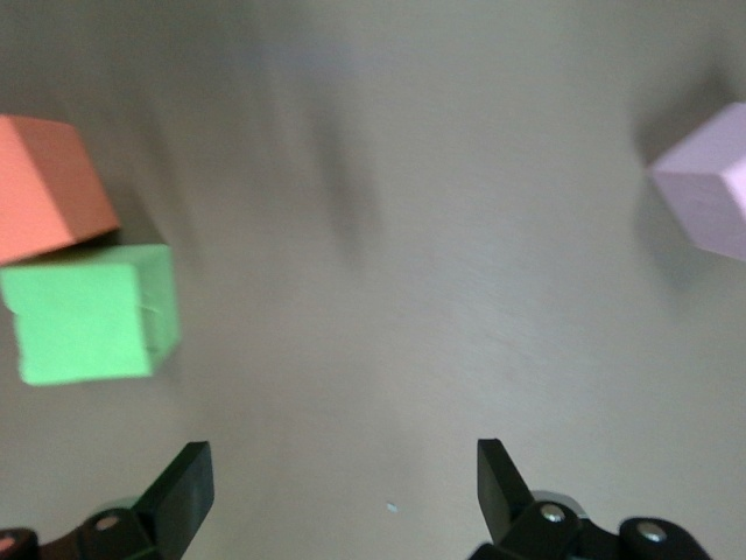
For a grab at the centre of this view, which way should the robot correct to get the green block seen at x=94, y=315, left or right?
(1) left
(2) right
1
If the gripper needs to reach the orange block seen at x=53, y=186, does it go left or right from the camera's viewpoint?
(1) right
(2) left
2
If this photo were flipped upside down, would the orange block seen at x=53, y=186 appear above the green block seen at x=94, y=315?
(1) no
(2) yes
1
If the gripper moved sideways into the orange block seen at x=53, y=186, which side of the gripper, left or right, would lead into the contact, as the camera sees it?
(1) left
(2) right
1
